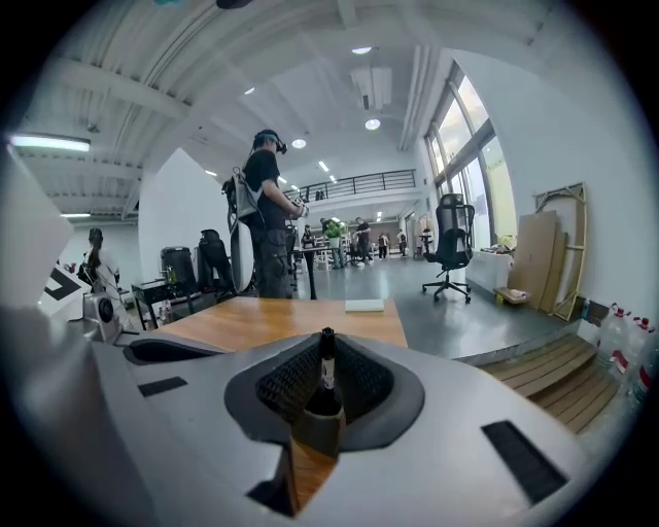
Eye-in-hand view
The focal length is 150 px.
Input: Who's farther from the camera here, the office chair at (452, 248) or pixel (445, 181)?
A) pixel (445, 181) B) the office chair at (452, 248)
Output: A
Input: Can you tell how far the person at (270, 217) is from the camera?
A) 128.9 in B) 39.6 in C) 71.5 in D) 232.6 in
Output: B
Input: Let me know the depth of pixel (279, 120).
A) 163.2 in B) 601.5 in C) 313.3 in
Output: A
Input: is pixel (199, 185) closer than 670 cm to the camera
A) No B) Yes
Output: B
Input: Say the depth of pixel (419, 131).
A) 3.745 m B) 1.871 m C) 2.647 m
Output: A
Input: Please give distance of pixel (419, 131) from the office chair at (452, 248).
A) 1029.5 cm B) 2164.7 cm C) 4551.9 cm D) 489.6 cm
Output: D
